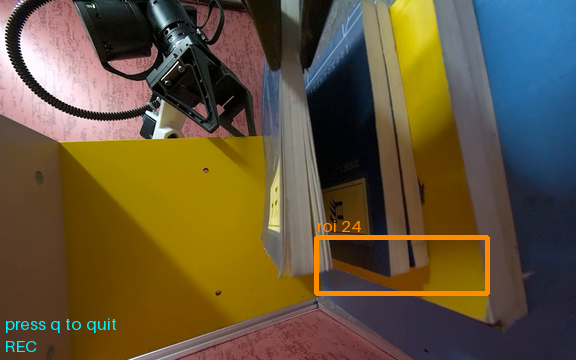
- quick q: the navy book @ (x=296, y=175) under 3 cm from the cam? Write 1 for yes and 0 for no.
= 0
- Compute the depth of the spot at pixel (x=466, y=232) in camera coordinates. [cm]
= 8.9
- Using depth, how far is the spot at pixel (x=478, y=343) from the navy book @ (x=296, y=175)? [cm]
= 13.6
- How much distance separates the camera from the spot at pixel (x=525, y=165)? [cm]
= 9.6
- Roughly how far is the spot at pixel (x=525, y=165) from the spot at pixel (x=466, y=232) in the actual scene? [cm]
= 4.2
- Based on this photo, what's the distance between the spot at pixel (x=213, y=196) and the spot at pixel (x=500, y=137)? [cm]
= 24.3
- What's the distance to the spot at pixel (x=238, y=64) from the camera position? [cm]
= 80.4
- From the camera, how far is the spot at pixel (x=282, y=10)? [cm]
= 8.5
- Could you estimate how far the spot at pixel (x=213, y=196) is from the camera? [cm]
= 25.7
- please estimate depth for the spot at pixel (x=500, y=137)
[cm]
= 10.4
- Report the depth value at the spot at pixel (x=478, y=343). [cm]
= 11.9
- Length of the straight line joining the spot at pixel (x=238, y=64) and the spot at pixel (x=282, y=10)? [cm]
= 80.7
